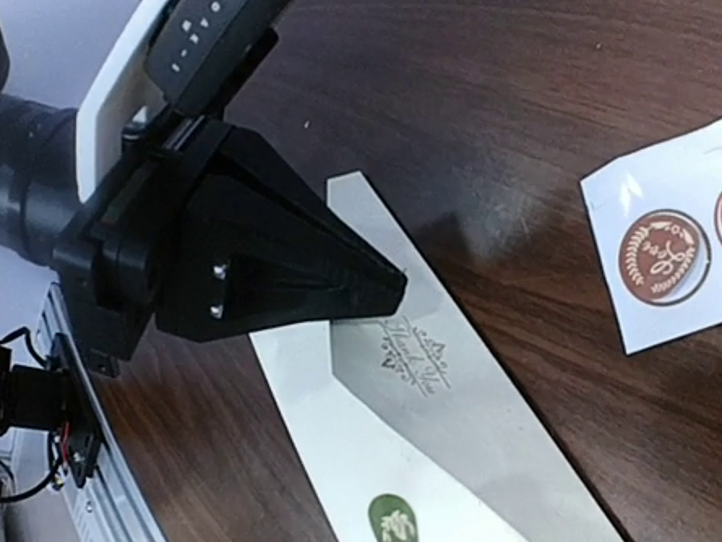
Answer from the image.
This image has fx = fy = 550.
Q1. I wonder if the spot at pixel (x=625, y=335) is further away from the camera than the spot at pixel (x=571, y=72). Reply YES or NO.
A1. NO

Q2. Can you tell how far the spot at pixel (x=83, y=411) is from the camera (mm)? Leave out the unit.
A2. 453

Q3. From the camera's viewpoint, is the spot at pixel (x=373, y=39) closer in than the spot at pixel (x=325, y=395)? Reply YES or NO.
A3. NO

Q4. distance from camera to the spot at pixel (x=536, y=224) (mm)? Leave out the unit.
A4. 200

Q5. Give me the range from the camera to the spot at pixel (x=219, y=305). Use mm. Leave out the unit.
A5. 183

